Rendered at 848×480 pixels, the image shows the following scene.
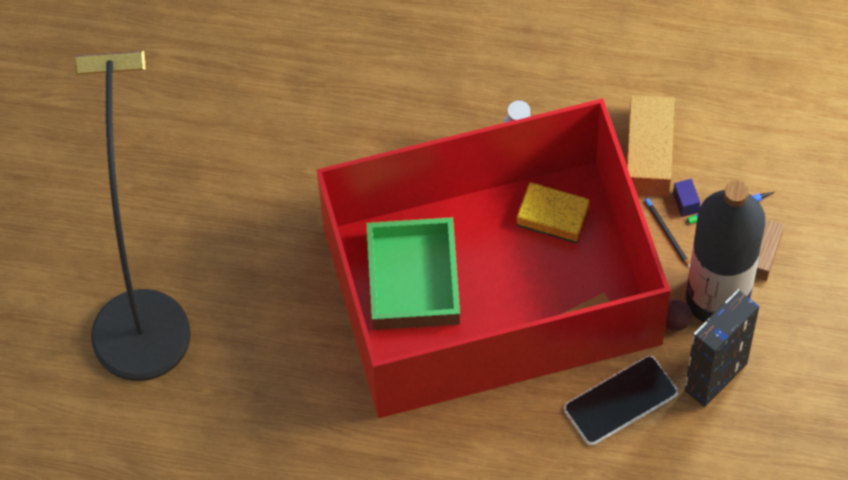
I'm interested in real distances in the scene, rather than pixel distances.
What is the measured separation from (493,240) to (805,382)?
47.1cm

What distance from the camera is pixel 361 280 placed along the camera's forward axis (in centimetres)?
364.5

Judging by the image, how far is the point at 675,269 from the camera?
3.645 m

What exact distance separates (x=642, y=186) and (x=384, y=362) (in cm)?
50.1

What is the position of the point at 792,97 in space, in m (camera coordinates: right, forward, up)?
(0.524, 3.764, 0.203)

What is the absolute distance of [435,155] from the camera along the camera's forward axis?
3578mm

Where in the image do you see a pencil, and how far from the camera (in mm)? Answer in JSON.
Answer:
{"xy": [667, 231], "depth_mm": 3664}

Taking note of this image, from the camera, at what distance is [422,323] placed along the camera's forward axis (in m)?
3.601

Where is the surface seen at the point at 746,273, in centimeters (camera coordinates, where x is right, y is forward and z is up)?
(42.4, 347.7, -4.4)

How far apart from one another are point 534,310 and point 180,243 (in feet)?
1.647

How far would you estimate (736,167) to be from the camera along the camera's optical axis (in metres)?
3.715

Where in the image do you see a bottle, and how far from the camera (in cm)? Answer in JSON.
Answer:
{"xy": [724, 249], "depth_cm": 340.1}

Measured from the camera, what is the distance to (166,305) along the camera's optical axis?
361.8 cm

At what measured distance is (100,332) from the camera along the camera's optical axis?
3.602 meters

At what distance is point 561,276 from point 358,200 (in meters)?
0.298

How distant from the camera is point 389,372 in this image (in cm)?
343.2
